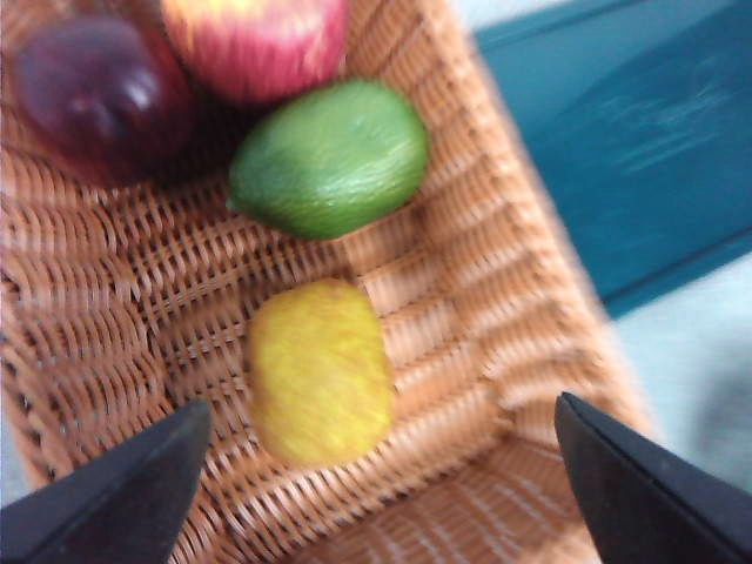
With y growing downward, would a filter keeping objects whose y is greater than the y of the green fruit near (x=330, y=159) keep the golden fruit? yes
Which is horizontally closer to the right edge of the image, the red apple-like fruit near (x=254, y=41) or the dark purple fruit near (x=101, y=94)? the red apple-like fruit
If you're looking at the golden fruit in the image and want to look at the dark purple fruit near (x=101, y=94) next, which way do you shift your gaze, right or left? left
